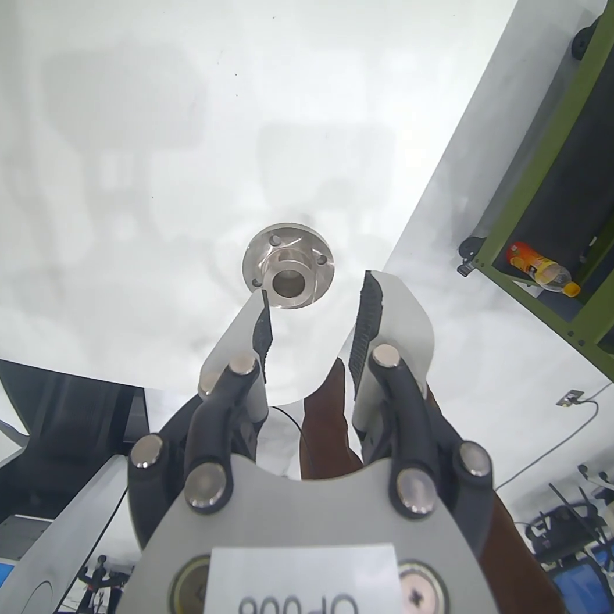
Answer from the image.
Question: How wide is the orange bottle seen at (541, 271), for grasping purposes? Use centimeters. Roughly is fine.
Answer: 7

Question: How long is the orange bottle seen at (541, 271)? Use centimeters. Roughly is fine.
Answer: 20

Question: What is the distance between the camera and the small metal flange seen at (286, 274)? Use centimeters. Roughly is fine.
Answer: 16

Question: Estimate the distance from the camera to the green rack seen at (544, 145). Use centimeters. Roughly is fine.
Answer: 62

